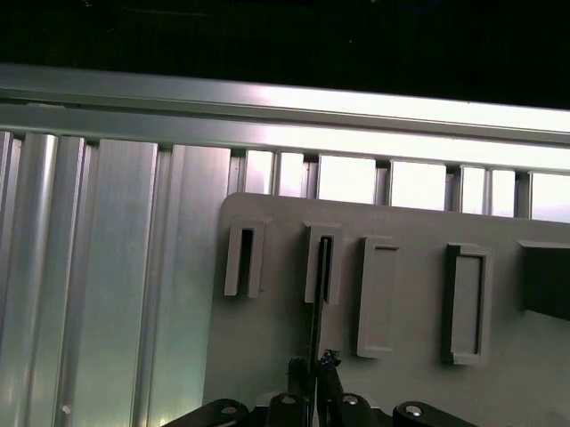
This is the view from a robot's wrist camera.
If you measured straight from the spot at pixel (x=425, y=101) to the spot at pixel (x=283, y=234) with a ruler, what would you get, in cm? 10.8
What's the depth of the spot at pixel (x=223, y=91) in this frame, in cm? 19.0
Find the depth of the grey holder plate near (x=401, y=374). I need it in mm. 182
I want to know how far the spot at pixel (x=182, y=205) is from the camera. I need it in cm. 18.8
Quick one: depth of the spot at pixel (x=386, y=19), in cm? 86.8
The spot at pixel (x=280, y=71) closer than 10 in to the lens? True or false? false
